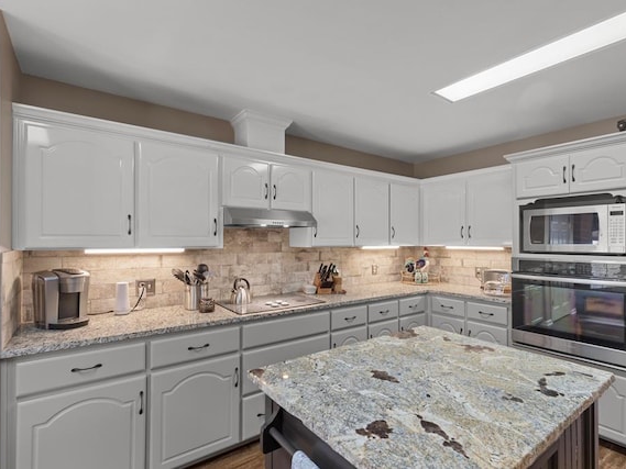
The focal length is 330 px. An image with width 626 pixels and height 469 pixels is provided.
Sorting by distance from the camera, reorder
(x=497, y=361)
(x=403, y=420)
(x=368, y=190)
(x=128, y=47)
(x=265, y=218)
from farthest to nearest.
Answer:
(x=368, y=190)
(x=265, y=218)
(x=128, y=47)
(x=497, y=361)
(x=403, y=420)

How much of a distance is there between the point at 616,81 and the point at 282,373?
110 inches

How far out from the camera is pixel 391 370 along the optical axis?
1.39 meters

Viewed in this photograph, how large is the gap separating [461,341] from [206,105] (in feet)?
8.04

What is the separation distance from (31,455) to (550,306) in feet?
11.6

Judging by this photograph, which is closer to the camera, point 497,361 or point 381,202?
point 497,361

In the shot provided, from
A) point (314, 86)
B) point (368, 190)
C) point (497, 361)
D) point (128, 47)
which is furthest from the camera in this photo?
point (368, 190)

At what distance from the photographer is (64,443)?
1750mm

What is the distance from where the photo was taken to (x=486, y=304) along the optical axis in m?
3.21

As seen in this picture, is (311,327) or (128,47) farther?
(311,327)

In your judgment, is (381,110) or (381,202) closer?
(381,110)

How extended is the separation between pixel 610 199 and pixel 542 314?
39.4 inches

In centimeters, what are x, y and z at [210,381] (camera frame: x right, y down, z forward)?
(-68, 98, 220)

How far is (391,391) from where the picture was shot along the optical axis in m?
1.20

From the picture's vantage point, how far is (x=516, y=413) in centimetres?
105

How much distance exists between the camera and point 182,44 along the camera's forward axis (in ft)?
6.01

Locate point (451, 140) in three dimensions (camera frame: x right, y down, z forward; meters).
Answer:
(1.48, -1.01, 3.57)

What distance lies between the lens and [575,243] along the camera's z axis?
2.55 meters

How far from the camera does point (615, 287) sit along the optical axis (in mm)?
2345

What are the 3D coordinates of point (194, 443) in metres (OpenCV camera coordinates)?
(-0.76, 1.34, 2.13)

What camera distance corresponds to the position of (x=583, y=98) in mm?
2486

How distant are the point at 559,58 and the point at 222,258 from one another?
2.73 m

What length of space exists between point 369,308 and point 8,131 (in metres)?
2.85
